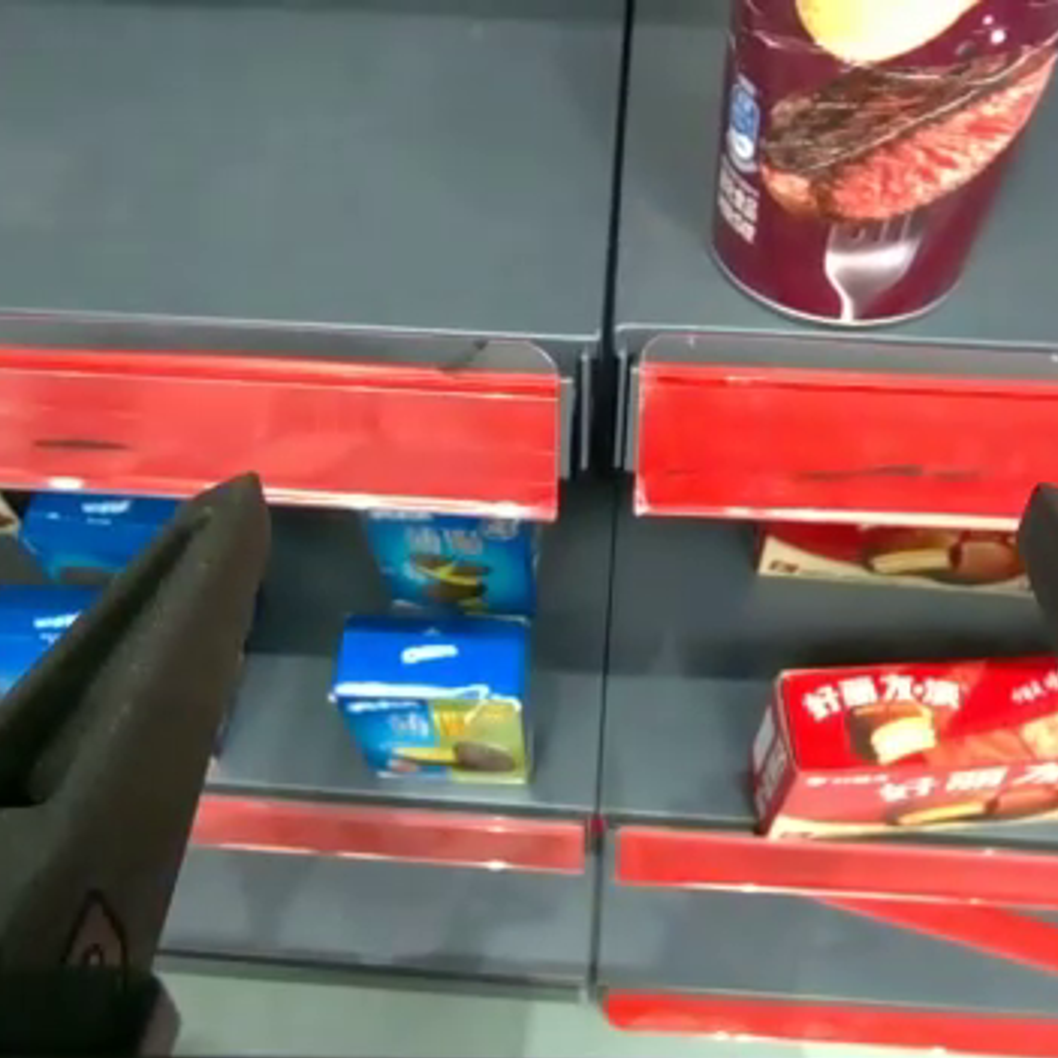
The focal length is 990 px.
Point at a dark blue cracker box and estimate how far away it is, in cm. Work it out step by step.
Position in the image: (426, 691)
Opposite edges: (333, 699), (519, 699)
Size in pixels = 519 − 333 = 186 px
True size ≈ 9.1 cm
Depth = focal length × true size ÷ size in pixels = 990 × 9.1 ÷ 186 = 48.4 cm
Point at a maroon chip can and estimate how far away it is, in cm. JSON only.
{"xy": [881, 88], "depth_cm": 18.4}
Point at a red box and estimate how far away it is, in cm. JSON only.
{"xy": [902, 743], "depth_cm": 47.7}
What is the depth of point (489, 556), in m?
0.553
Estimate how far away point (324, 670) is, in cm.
60.1
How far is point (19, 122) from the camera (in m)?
0.287
